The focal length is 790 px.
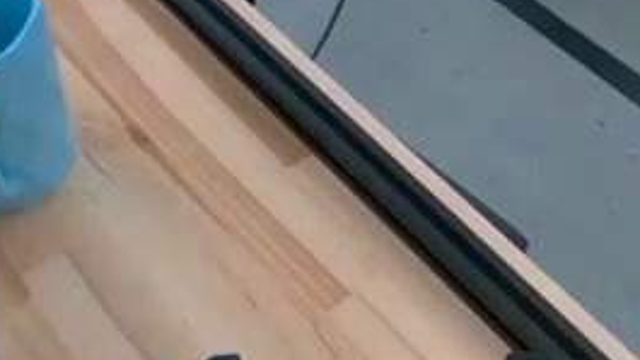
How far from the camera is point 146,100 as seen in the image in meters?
0.44

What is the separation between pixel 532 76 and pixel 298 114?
1.36 meters

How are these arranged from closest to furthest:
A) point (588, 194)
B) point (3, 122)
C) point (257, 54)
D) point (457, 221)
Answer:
point (3, 122), point (457, 221), point (257, 54), point (588, 194)

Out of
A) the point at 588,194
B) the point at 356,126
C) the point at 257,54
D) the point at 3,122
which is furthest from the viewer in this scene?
the point at 588,194

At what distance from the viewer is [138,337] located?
35.0 cm

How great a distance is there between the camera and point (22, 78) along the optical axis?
0.34 meters

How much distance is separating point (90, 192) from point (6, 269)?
0.186 feet

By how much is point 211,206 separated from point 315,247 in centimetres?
5.7

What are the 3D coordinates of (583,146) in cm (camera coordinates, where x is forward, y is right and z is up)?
(156.6, 52.1, 6.4)

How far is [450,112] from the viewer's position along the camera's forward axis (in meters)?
1.62

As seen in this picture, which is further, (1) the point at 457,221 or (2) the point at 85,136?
(2) the point at 85,136

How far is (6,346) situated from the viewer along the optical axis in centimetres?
34.6

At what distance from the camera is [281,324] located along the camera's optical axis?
0.35 m

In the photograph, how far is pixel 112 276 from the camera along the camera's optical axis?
0.37 m

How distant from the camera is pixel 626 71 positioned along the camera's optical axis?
1.69 meters

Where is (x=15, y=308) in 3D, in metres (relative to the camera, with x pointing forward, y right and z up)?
(0.358, -0.141, -0.059)

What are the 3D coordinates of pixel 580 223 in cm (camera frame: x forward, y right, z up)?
(145.1, 48.2, -8.2)

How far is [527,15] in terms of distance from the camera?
1801 mm

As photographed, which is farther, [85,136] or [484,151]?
[484,151]

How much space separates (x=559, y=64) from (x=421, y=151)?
1.293ft

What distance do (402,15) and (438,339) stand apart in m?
1.52

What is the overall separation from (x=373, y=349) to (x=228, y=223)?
0.10 metres
